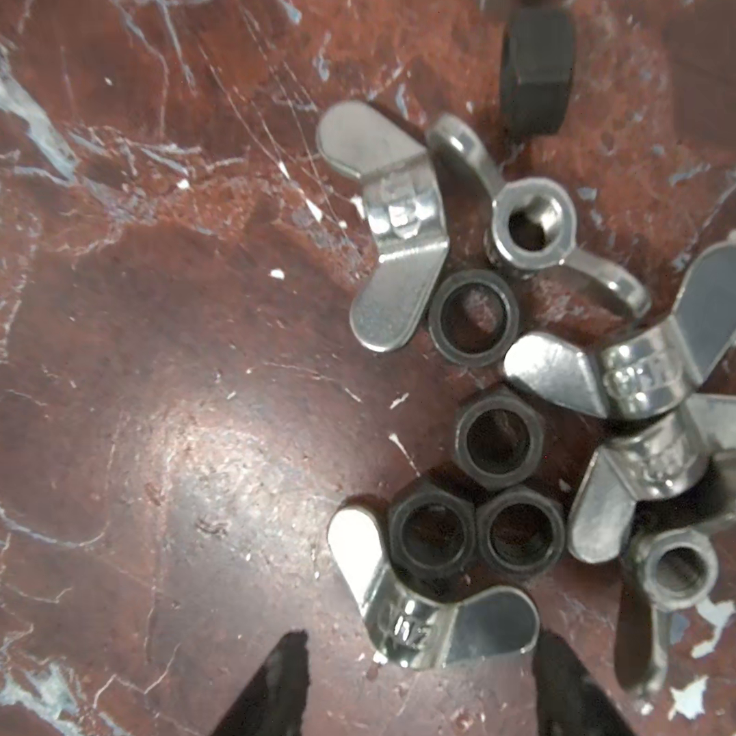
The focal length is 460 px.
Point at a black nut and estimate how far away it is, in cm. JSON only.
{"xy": [498, 423], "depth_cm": 11.6}
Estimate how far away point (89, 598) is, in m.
0.13
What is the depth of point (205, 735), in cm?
13.4
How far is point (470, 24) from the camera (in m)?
0.11
